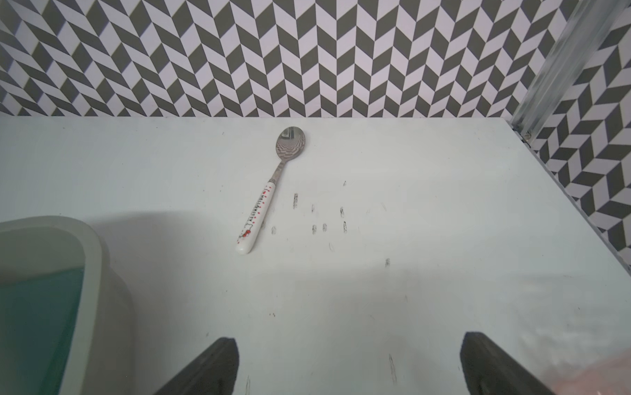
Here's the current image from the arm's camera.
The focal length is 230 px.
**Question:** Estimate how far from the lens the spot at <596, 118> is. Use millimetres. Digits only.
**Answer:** 296

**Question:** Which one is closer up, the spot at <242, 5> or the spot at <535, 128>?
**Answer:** spot at <242, 5>

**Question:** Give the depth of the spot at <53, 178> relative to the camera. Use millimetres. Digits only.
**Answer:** 296

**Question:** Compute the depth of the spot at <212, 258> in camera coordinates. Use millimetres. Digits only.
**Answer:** 216

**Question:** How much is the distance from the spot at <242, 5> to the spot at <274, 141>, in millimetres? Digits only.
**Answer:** 156

